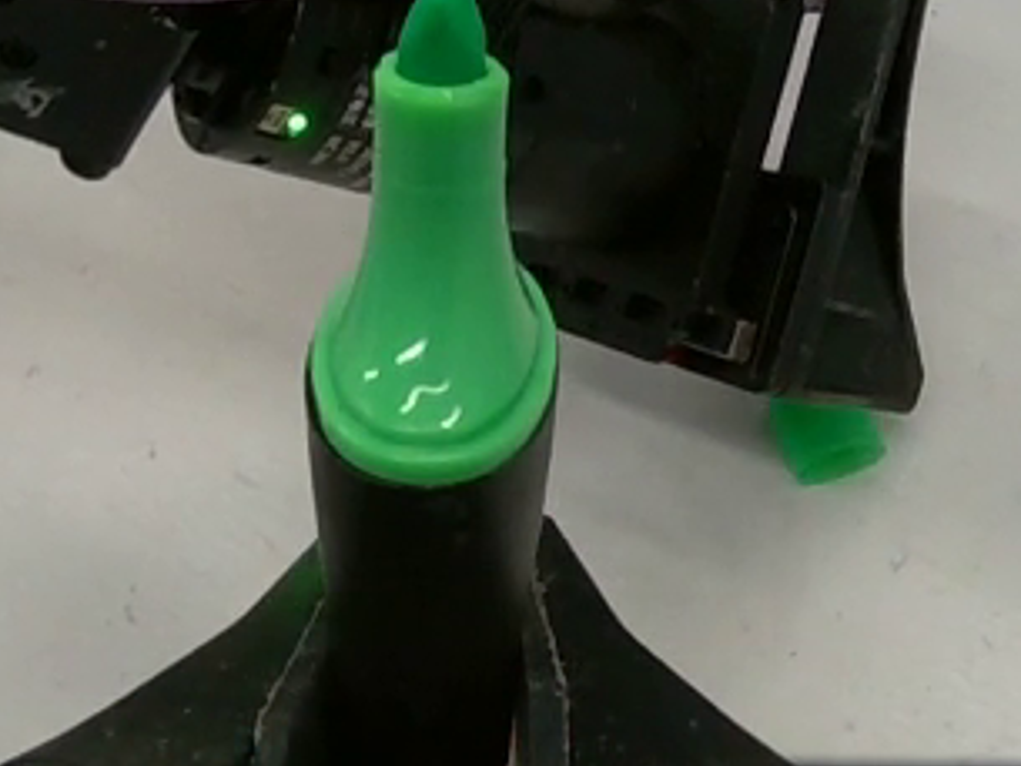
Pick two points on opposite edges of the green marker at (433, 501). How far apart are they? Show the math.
True size: about 1.6 cm
Opposite edges: (316, 501), (543, 501)
Size in the image = 543 - 316 = 227 px
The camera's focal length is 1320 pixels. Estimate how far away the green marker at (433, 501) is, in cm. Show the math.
Depth = focal length * true size / size in the image = 1320 * 1.6 / 227 = 9.3 cm
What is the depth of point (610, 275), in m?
0.306
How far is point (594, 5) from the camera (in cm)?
27.6
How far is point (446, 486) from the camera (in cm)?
8.5
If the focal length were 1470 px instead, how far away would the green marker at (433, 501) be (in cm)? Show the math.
Depth = focal length * true size / size in the image = 1470 * 1.6 / 227 = 10.4 cm
